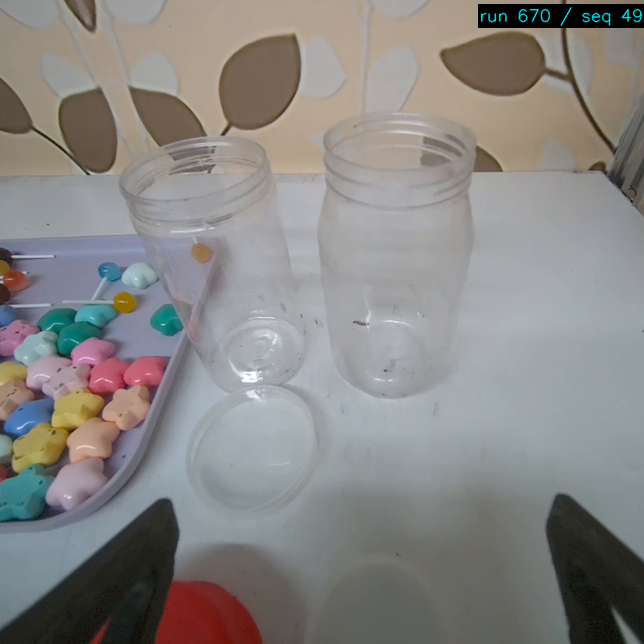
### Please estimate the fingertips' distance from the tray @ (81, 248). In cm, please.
35.9

